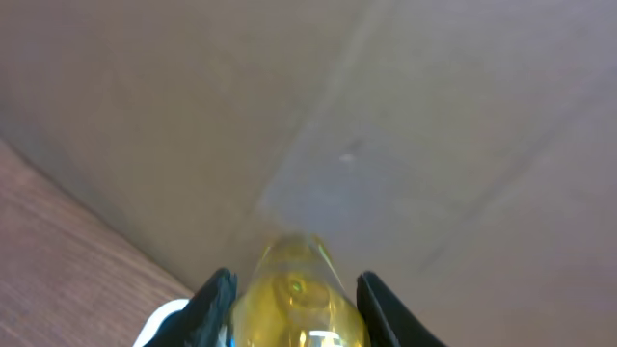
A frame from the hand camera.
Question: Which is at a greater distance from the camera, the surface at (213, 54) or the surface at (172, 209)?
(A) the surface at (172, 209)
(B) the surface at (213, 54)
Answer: (A)

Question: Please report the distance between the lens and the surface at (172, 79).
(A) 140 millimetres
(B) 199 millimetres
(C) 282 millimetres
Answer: (C)

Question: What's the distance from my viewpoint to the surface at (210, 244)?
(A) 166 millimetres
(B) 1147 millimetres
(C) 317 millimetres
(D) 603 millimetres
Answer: (C)

